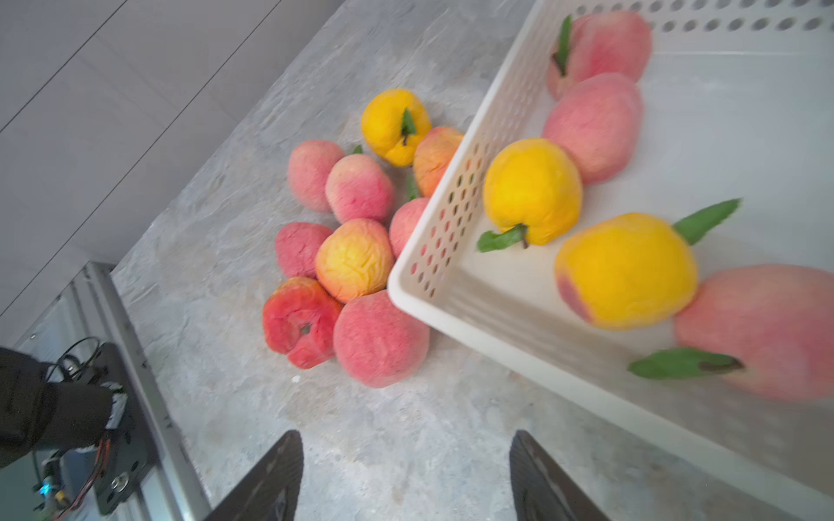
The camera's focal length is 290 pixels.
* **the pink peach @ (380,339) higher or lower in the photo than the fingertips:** Higher
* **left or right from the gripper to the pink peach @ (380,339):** Left
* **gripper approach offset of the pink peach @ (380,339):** 10.4 centimeters
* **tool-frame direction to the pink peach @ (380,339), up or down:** Down
